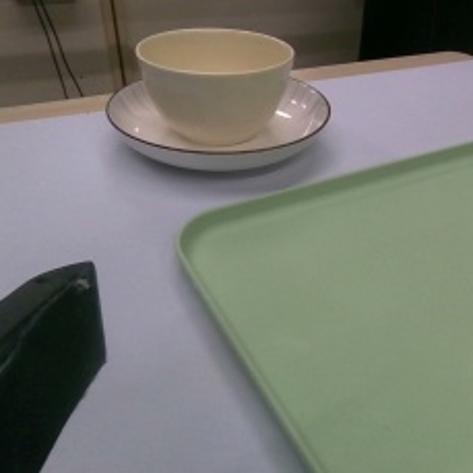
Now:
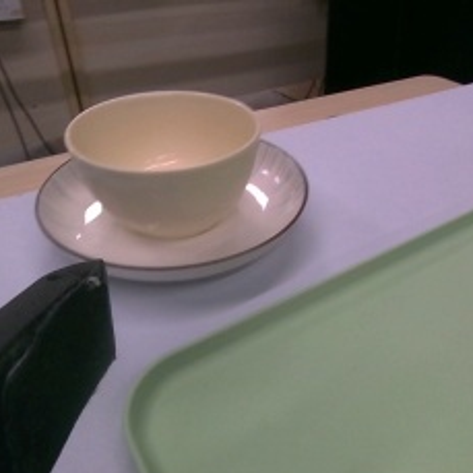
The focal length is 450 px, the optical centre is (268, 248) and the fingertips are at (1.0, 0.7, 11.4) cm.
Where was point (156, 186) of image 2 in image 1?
[207, 87]
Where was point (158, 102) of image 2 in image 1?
[209, 35]
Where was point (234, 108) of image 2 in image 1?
[272, 42]
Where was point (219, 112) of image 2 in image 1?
[259, 45]
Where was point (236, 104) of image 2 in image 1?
[274, 40]
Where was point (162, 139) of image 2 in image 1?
[211, 59]
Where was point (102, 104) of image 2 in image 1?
[166, 33]
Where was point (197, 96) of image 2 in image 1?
[241, 33]
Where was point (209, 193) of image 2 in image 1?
[248, 102]
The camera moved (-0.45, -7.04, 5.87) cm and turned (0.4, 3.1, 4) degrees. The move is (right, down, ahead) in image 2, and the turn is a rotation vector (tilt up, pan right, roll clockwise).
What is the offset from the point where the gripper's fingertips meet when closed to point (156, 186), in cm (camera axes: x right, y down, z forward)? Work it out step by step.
Same point in image 1: (207, 87)
Lens distortion: small
Without the rotation = (207, 87) rotated by (-0.4, -3.1, -4) degrees = (171, 95)
Shift in y = 95 - 186 = -91 px
Pixels from centre = 95 - 248 = -153 px
Depth = (focal length * move down - pixels from centre * move ahead) / shift = (450 * (-7.04) - (-153) * 5.87) / (-91) = (-3168 - (-898.11)) / (-91) = -2269.89 / (-91) = 24.9 cm
Right of the camera = (x - centre x) * depth / focal length = (156 - 268) * 24.9 / 450 = -6.2 cm
Down from the camera = (y - centre y) * depth / focal length = (186 - 248) * 24.9 / 450 = -3.4 cm
Offset = (right, down, depth) - fingertips = (-6.2, -3.4, 24.9) - (1.0, 0.7, 11.4) = (-7.2, -4.1, 13.5) cm
Would the fingertips close on that exact spot? no
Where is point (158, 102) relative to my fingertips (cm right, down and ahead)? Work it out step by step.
Same point in image 1: (209, 35)
Lens distortion: small
Without the rotation = (209, 35) rotated by (-0.4, -3.1, -4) degrees = (170, 42)
Shift in y = 42 - 102 = -60 px
Pixels from centre = 42 - 248 = -206 px
Depth = (focal length * move down - pixels from centre * move ahead) / shift = (450 * (-7.04) - (-206) * 5.87) / (-60) = (-3168 - (-1209.22)) / (-60) = -1958.78 / (-60) = 32.6 cm
Right of the camera = (x - centre x) * depth / focal length = (158 - 268) * 32.6 / 450 = -8.0 cm
Down from the camera = (y - centre y) * depth / focal length = (102 - 248) * 32.6 / 450 = -10.6 cm
Offset = (right, down, depth) - fingertips = (-8.0, -10.6, 32.6) - (1.0, 0.7, 11.4) = (-9.0, -11.3, 21.2) cm
Would the fingertips close on that exact spot? no
